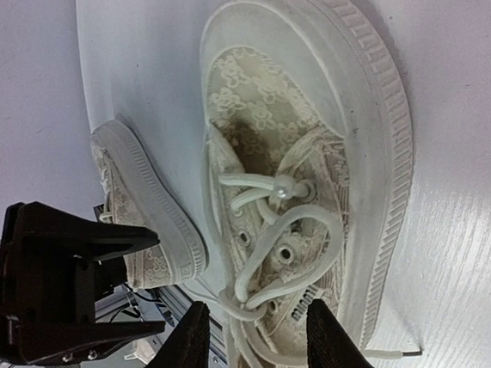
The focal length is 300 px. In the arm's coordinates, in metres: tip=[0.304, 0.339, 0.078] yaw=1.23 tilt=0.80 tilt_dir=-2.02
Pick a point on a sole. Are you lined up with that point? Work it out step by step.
Sole: at (164, 215)
Where the gripper would land, going straight down: (319, 267)
Gap right in the picture ≈ -0.210 m
Gap up in the picture ≈ -0.082 m (as if seen from straight overhead; perspective puts the point's pixel above the landing spot)
Picture right, in the arm's axes = (cos(yaw), sin(yaw)) = (cos(1.23), sin(1.23)) = (0.334, 0.942)
Picture up, in the arm's axes = (-sin(yaw), cos(yaw)) = (-0.942, 0.334)
Move = gap right × picture right + gap up × picture up = -0.210 × (0.334, 0.942) + (-0.082) × (-0.942, 0.334) = (0.007, -0.225) m
Goal = tip + move = (0.304, 0.339) + (0.007, -0.225) = (0.311, 0.114) m
Length of the move = √(0.007² + (-0.225)²) = 0.225 m
Lined up (within 0.02 m)? 0.225 ≥ 0.02, so no
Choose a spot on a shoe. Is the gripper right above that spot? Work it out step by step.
Shoe: at (139, 200)
Where the gripper would land, going straight down: (319, 267)
Gap right in the picture ≈ -0.236 m
Gap up in the picture ≈ -0.070 m (as if seen from straight overhead; perspective puts the point's pixel above the landing spot)
Picture right, in the arm's axes = (cos(yaw), sin(yaw)) = (cos(1.23), sin(1.23)) = (0.334, 0.942)
Picture up, in the arm's axes = (-sin(yaw), cos(yaw)) = (-0.942, 0.334)
Move = gap right × picture right + gap up × picture up = -0.236 × (0.334, 0.942) + (-0.070) × (-0.942, 0.334) = (-0.013, -0.246) m
Goal = tip + move = (0.304, 0.339) + (-0.013, -0.246) = (0.291, 0.093) m
Length of the move = √((-0.013)² + (-0.246)²) = 0.246 m
Lined up (within 0.02 m)? 0.246 ≥ 0.02, so no
